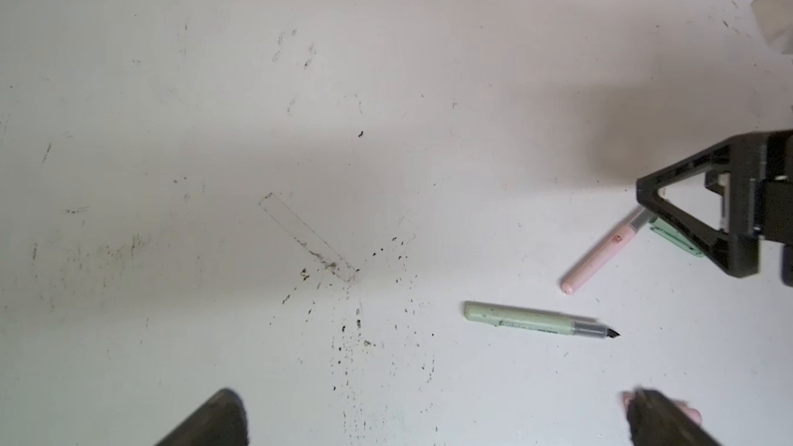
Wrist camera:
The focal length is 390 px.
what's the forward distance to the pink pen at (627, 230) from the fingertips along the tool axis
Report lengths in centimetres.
22.6
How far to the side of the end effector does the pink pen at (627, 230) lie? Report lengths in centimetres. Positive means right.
16.5
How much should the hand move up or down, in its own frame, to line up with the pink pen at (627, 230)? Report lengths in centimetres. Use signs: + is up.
-9.5
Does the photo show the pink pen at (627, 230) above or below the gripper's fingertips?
above
